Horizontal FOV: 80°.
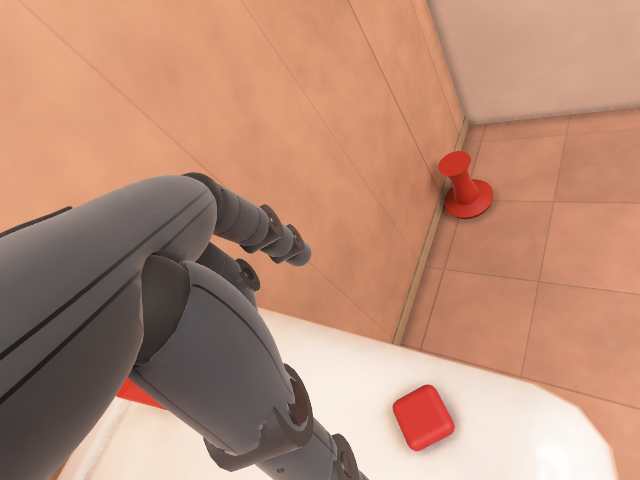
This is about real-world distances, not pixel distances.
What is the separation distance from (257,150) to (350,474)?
2.274 ft

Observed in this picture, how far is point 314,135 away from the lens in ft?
2.897

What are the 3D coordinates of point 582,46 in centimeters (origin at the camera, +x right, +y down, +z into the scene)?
(83.0, -61.2, 121.1)

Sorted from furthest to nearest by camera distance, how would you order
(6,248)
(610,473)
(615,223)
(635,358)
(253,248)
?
(615,223)
(635,358)
(610,473)
(253,248)
(6,248)

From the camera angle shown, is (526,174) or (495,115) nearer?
(526,174)

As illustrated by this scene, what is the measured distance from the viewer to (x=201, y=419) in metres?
0.089

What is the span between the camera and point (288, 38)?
794mm

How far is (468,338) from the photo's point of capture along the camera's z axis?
120.3 cm

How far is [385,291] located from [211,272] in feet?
3.781

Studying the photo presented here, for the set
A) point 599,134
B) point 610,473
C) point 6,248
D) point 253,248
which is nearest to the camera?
point 6,248

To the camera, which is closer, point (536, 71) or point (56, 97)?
point (56, 97)

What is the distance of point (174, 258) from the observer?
95 millimetres

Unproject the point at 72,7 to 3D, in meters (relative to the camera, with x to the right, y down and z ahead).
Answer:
(-0.318, -0.299, 0.492)

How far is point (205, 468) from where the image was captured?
0.365 meters

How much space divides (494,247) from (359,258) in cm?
54.5

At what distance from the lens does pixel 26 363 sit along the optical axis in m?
0.053

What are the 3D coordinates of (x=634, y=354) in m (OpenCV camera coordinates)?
(0.801, 0.292, 0.975)

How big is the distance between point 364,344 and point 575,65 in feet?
4.543

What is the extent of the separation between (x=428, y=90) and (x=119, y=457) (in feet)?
4.378

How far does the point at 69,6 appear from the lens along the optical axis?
48.9 centimetres

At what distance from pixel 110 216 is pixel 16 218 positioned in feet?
1.639

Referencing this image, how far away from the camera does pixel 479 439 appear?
0.265m

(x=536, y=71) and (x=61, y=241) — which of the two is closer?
(x=61, y=241)
